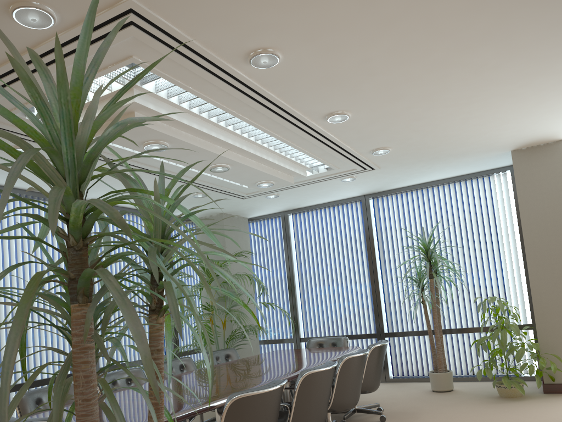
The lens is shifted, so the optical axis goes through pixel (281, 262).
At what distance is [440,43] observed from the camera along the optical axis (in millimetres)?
3314

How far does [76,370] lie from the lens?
1.03 m

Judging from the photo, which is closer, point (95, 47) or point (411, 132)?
point (95, 47)

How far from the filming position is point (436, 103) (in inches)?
172

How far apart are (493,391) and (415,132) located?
139 inches

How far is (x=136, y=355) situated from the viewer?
7176mm

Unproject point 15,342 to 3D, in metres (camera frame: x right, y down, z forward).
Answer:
(-0.44, 0.13, 0.81)

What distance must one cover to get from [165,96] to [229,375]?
2.56 m

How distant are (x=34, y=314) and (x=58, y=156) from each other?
5.49 metres

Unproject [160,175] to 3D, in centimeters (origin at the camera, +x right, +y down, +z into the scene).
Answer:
(-30, -21, 119)

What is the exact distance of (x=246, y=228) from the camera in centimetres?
887

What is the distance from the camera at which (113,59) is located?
3114mm

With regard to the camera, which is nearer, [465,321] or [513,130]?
[513,130]

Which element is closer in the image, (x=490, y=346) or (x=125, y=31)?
(x=125, y=31)

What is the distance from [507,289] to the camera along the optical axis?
699 cm

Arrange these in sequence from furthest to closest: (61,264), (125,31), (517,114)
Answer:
1. (61,264)
2. (517,114)
3. (125,31)

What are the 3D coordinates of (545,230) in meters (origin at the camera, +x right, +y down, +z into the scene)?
(3.25, -0.39, 5.95)

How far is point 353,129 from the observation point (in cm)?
484

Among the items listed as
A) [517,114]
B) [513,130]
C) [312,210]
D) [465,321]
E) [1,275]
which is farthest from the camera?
[312,210]

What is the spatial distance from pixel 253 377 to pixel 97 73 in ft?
9.01

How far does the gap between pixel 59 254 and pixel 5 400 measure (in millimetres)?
6046

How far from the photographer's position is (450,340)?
733 cm

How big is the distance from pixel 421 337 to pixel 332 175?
298 cm
